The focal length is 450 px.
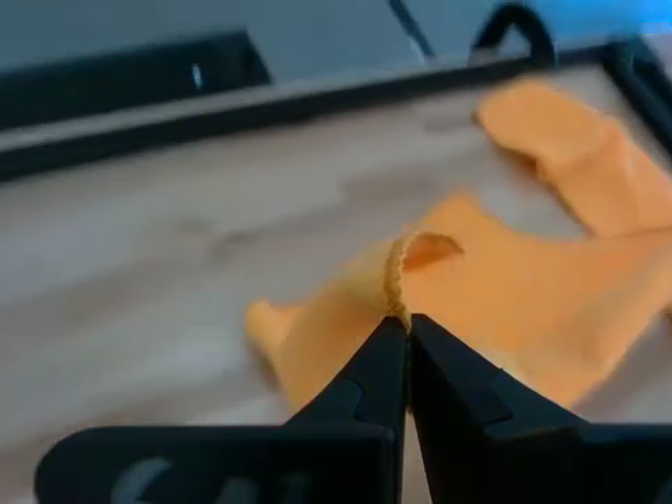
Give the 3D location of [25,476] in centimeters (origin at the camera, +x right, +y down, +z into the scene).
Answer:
(-19.3, 14.0, 28.9)

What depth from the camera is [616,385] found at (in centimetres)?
38.9

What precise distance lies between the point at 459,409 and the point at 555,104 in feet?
1.74

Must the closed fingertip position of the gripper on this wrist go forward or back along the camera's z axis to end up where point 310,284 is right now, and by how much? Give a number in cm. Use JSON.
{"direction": "forward", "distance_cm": 26.7}

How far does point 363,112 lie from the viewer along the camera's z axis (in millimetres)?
462

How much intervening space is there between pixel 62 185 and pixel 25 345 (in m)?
0.13

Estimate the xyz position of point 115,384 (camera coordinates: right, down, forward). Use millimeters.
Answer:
(-152, 92, 319)

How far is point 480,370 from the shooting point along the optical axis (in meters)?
0.07

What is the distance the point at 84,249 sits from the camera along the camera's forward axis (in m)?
0.35

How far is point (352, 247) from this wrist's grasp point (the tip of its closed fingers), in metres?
0.29

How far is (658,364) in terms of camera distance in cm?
40.6

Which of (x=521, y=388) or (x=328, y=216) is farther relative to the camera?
(x=328, y=216)

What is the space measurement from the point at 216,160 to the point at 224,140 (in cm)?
2.2

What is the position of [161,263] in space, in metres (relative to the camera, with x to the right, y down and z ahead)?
(-0.135, 0.009, 0.360)

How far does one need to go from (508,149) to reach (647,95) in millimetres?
232

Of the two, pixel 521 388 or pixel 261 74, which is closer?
pixel 521 388

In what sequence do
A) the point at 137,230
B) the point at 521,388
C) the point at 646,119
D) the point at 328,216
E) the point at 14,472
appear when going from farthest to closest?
1. the point at 646,119
2. the point at 328,216
3. the point at 137,230
4. the point at 14,472
5. the point at 521,388

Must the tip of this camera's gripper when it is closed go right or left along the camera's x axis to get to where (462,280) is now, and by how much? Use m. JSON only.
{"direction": "right", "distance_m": 0.097}

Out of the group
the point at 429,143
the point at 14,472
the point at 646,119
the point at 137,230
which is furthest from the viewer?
the point at 646,119

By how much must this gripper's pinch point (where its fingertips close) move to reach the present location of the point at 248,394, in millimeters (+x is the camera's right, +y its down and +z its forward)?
(-79, 83, 223)

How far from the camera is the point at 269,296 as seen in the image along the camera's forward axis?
36.5 cm

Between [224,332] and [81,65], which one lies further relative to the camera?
[81,65]

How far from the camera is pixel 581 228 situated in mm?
456

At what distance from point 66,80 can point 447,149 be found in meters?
0.62

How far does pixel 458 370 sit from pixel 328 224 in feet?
1.09

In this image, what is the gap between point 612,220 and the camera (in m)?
0.46

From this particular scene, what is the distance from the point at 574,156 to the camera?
0.46m
